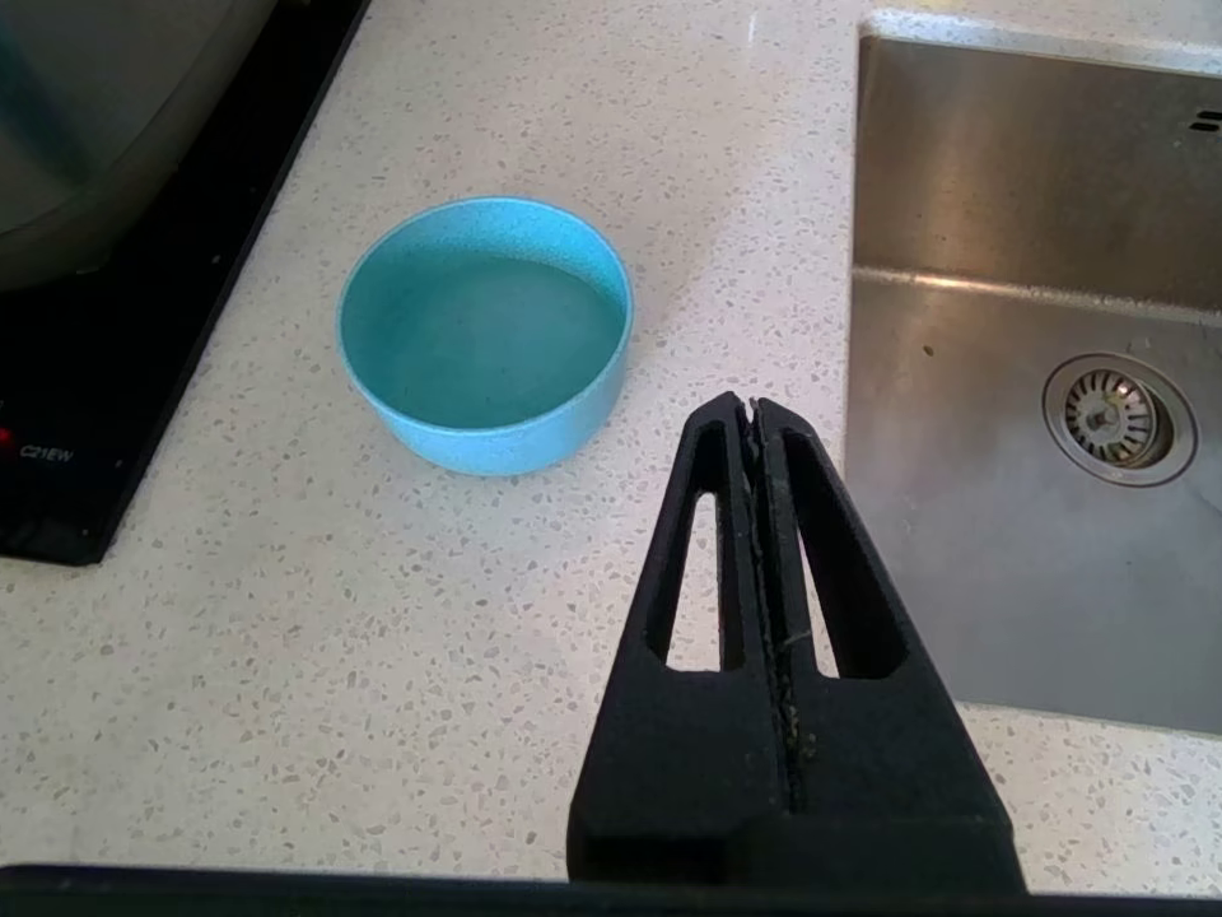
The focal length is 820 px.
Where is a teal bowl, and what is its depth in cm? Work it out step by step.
Pixel: (485, 334)
Edge pixels: (463, 472), (502, 197)
Size in pixels = √((502 - 463)² + (472 - 197)²) = 278 px
Physical size ≈ 12.4 cm
Depth = focal length · physical size / size in pixels = 820 · 12.4 / 278 = 36.6 cm
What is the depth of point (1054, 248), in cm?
50.2
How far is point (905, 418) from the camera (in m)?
0.481
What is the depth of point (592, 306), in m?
0.381
